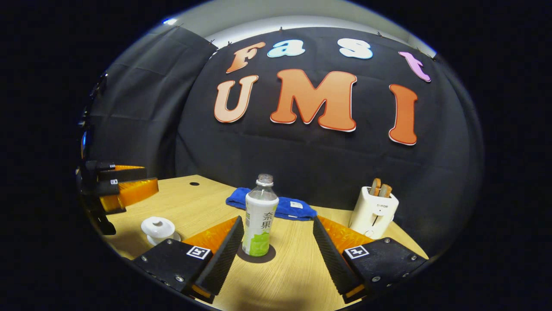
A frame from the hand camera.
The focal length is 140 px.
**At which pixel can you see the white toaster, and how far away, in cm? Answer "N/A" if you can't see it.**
column 373, row 211, 30.3 centimeters

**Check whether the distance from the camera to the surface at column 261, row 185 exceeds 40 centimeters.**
nope

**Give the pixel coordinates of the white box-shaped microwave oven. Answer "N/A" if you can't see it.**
N/A

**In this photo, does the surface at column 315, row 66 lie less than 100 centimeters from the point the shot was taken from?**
yep

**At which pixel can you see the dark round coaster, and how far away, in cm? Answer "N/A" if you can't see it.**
column 258, row 259, 23.8 centimeters

